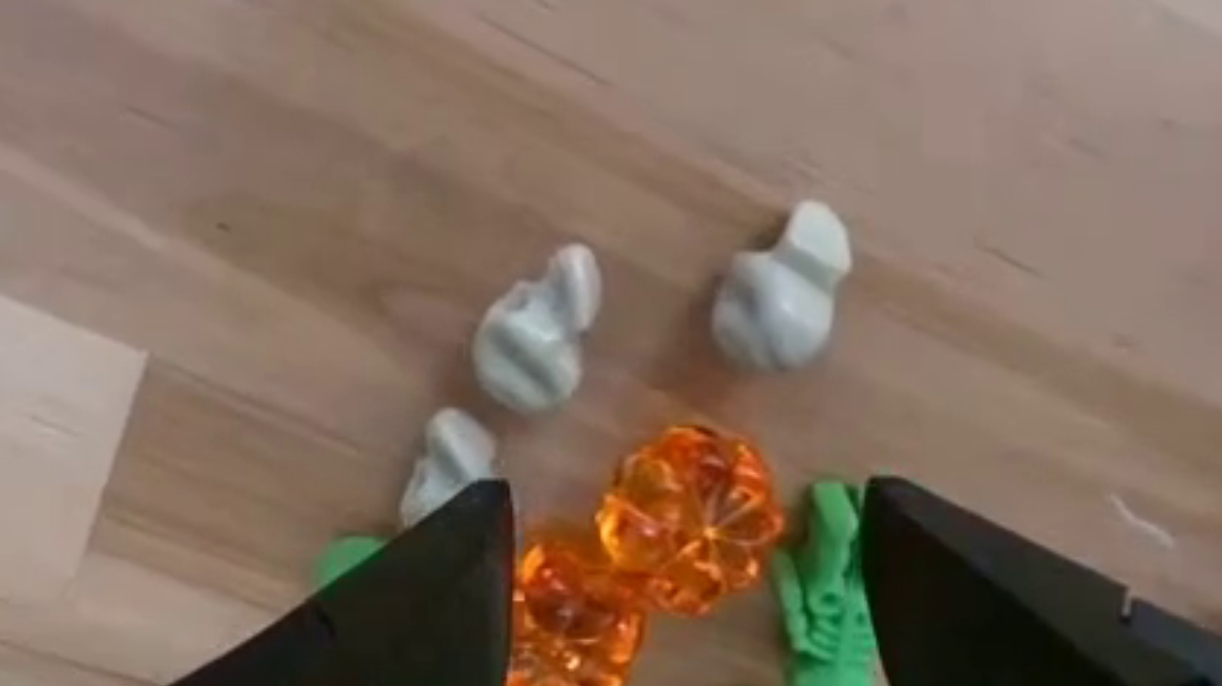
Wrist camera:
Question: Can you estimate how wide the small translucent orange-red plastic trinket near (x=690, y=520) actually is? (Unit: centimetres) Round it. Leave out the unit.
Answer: 2

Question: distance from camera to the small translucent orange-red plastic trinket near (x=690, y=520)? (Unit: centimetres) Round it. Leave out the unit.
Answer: 11

